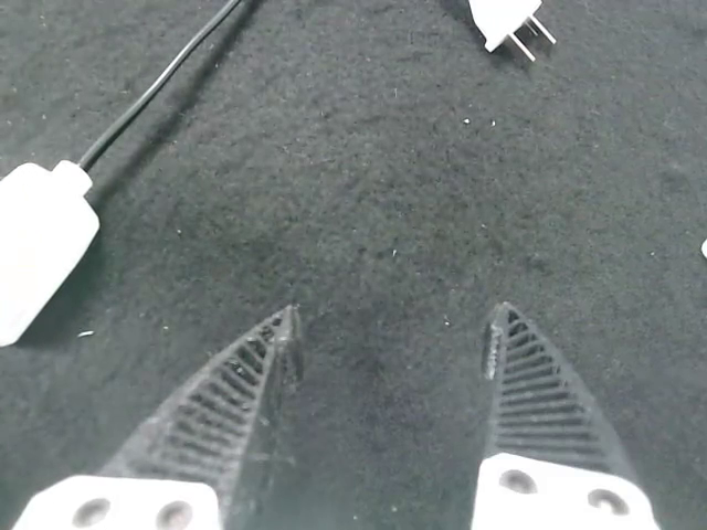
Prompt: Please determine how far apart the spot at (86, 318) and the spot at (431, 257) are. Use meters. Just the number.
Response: 0.113

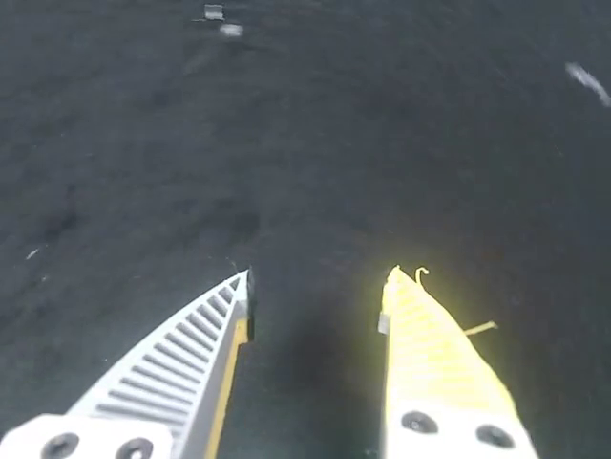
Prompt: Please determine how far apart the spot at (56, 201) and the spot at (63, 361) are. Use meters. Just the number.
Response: 0.062

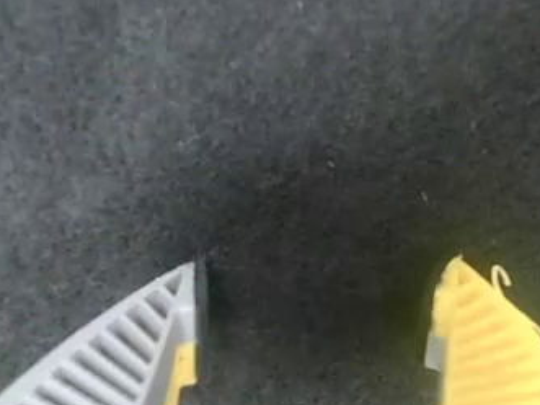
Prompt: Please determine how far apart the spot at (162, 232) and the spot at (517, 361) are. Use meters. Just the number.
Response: 0.054

